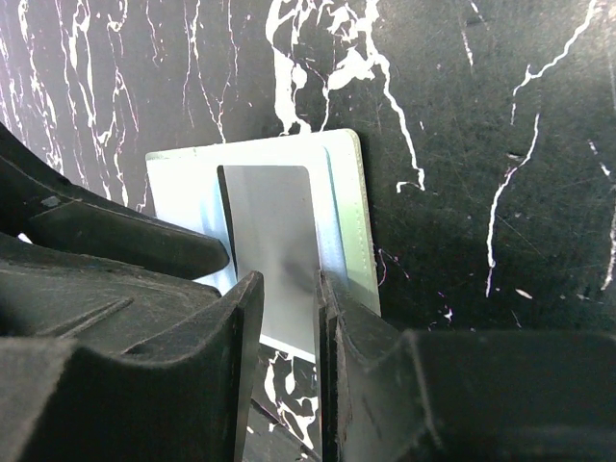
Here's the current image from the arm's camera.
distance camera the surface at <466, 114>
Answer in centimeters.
10.7 cm
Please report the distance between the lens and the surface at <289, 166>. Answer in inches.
5.9 in
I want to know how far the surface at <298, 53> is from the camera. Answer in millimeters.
140 mm
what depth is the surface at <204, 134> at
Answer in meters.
0.193 m
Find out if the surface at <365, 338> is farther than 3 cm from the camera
yes
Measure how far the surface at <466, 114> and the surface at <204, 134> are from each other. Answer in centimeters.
13.1 cm
